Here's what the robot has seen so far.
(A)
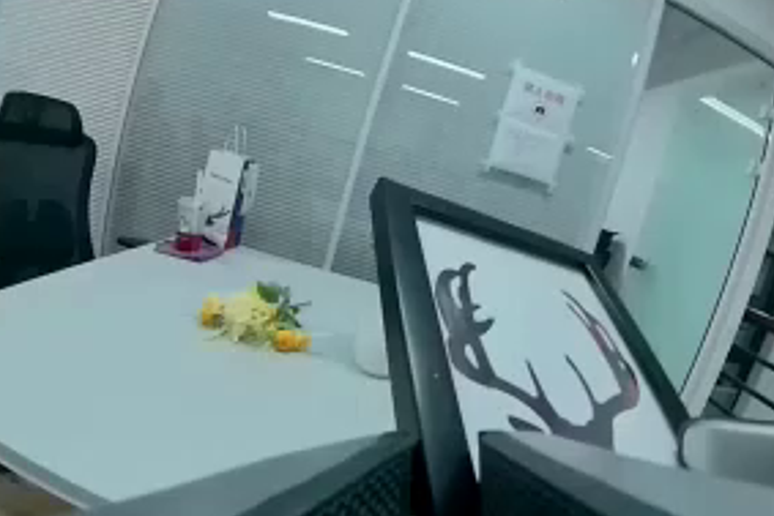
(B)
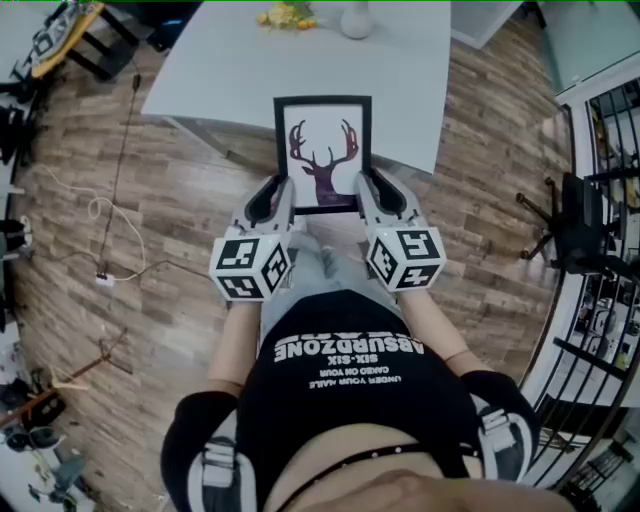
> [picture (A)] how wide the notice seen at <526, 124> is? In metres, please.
That'd be about 0.34 meters.
